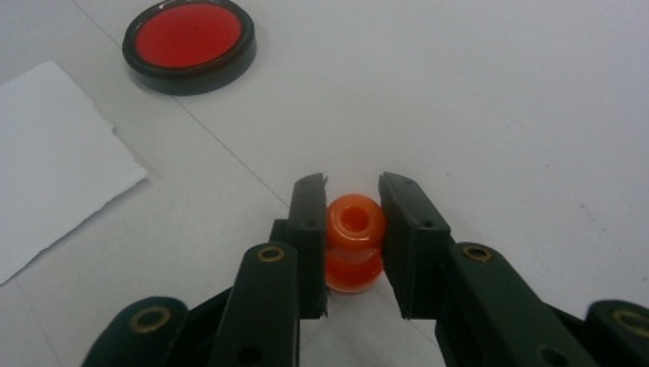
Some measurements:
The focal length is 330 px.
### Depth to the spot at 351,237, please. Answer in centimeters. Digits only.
8.1

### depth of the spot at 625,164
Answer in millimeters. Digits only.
148

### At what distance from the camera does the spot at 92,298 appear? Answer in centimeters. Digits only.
11.9

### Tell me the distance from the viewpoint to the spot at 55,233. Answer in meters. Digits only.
0.131

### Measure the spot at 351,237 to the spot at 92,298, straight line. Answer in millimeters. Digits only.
102

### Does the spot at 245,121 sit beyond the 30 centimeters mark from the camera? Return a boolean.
False

